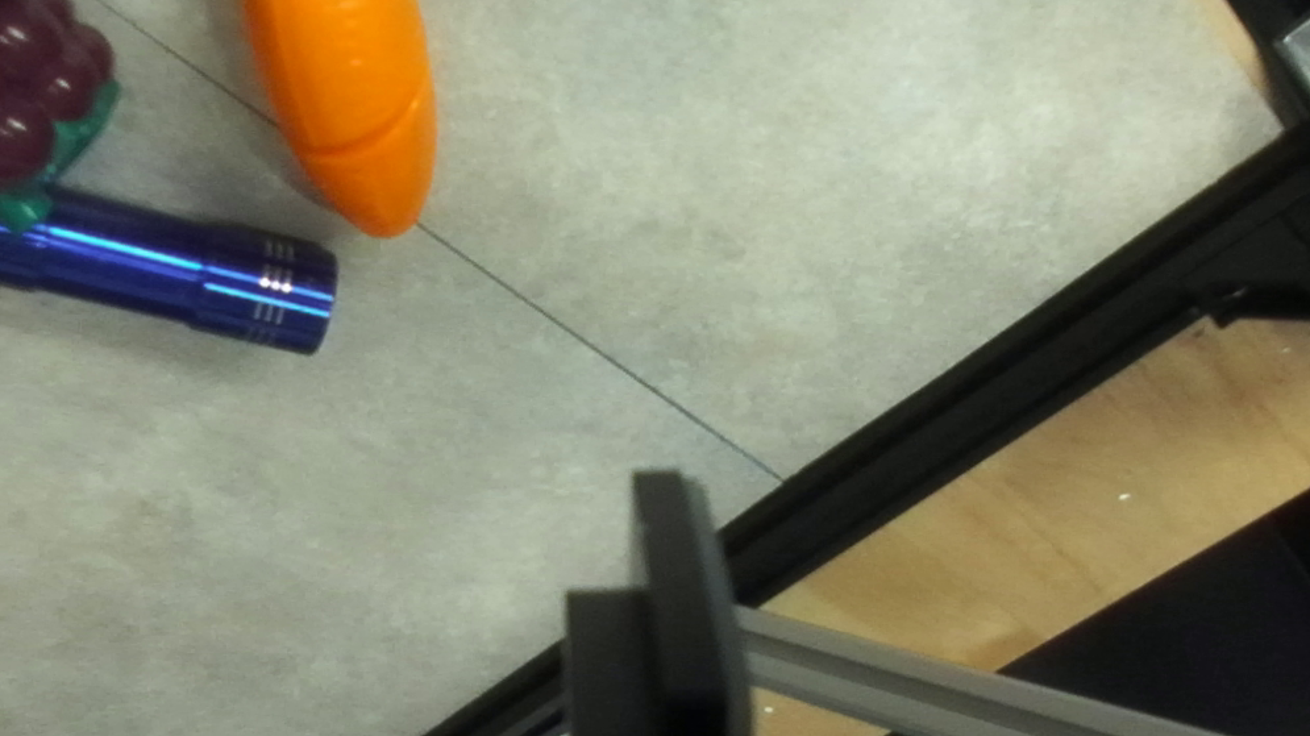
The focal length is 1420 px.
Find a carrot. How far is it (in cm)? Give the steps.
Location: (348, 77)
Endpoints: (255, 65), (423, 23)
Apparent span = √((423 − 255)² + (65 − 23)²) = 173 px
True span ≈ 3.4 cm
Distance from the camera = focal length × true span / apparent span = 1420 × 3.4 / 173 = 27.9 cm
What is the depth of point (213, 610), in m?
0.430
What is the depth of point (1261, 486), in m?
0.463
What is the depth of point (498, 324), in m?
0.365
